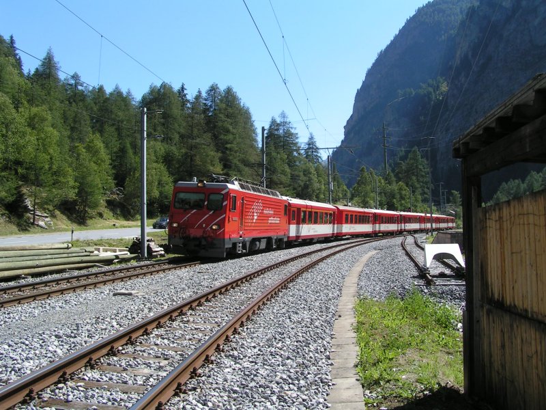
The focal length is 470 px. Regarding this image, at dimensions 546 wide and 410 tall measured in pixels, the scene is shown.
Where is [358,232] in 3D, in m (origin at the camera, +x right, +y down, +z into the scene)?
(7.39, 2.38, 40.47)

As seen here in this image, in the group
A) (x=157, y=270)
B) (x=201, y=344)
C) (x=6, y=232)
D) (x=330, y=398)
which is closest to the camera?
(x=330, y=398)

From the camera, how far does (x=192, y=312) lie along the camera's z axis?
8234 mm

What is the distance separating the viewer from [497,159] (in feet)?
13.1

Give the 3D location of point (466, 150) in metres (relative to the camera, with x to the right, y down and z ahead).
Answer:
(1.91, -0.54, 4.63)

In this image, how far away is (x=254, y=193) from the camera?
19.4 m

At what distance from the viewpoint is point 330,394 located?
4.67m

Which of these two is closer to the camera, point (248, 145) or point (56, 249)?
point (56, 249)

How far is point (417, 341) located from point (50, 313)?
605cm

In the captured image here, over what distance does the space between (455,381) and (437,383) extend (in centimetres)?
23

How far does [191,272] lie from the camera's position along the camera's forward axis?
1388 centimetres

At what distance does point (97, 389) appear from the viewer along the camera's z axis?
455 centimetres

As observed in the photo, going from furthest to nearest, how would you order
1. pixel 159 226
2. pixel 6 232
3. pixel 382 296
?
pixel 159 226
pixel 6 232
pixel 382 296

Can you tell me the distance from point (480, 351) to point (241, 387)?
236cm

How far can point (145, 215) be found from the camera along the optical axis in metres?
17.9

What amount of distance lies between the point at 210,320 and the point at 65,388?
130 inches

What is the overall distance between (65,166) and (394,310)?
46.1 m

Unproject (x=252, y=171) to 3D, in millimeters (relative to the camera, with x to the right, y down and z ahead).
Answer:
(-2907, -4622, 65500)

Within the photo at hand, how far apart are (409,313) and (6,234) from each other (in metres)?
35.6

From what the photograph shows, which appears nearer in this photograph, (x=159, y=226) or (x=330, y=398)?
(x=330, y=398)

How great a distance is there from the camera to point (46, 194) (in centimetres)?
4319

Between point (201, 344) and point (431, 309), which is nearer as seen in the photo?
point (201, 344)

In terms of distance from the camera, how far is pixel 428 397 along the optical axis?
458cm
